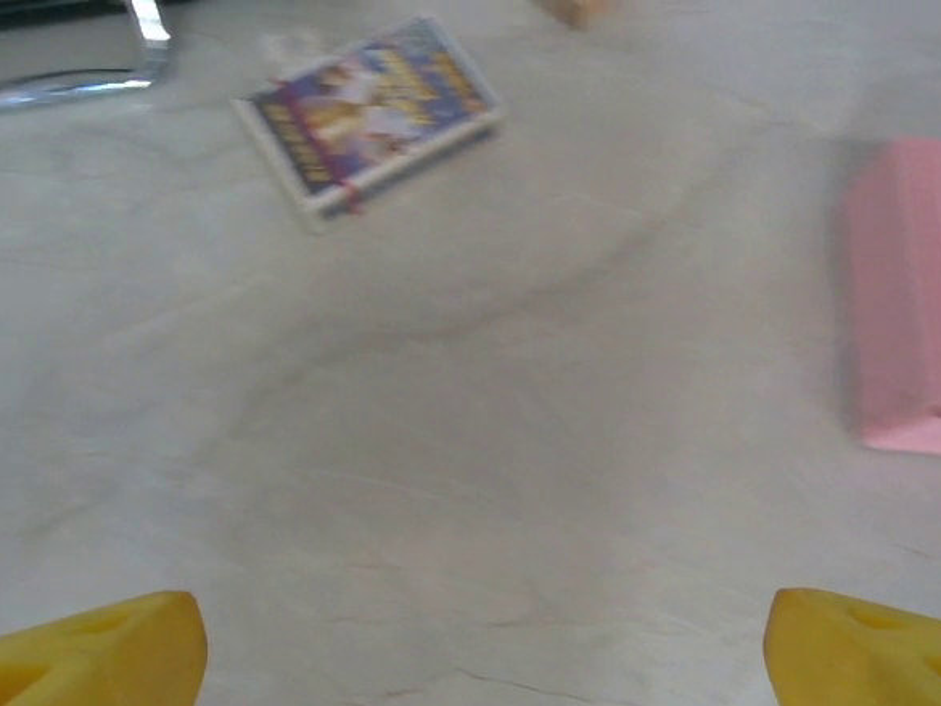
Query: How far should the hand move laterally to line up with the pink box at [925, 205], in cm? A rough figure will do. Use a full sentence.
Result: The side-to-side move that centers the gripper on the pink box at [925, 205] is 15 cm right.
Query: Would the hand remain short of the pink box at [925, 205] following a 20 cm forward move along its axis? Answer yes or no.
Result: No
